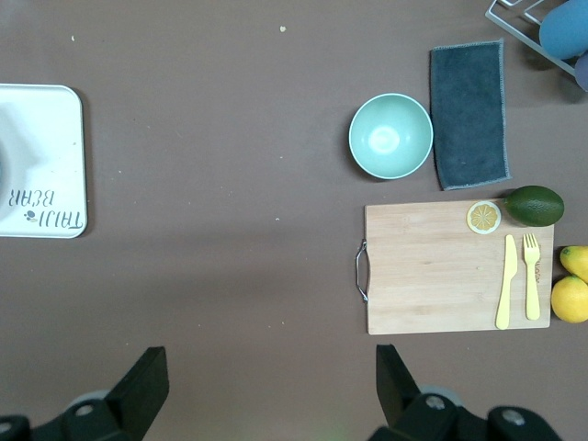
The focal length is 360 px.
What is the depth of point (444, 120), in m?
0.604
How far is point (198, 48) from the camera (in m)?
0.598
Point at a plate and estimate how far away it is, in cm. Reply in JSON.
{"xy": [41, 130], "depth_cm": 61.5}
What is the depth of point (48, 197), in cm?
62.7
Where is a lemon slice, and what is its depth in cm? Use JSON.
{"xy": [484, 216], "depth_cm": 61.5}
